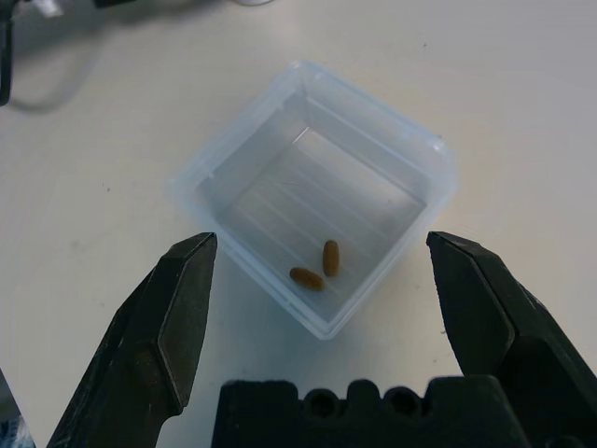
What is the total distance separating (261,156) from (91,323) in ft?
0.42

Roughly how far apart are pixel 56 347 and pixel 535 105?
0.29 meters

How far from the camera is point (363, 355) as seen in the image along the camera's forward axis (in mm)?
166

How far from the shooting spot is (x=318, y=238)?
19.4 cm

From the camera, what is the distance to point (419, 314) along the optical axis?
17.0cm

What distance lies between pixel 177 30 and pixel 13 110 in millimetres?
136

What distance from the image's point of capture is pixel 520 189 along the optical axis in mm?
189

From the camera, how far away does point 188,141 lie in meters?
0.23

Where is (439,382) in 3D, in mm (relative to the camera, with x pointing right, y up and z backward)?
(25, -27, -62)

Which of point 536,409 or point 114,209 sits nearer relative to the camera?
point 536,409

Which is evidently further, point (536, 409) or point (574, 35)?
point (574, 35)

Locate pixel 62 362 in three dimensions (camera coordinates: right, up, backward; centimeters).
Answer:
(-11.8, -7.2, -18.6)

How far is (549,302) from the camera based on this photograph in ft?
0.54

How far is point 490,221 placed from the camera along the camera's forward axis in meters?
0.18

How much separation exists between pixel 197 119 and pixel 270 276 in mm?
120

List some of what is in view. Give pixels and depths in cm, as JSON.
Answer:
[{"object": "pills", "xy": [308, 279], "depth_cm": 18.0}, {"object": "box", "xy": [317, 188], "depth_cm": 20.8}]

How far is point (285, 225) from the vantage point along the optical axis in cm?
20.0
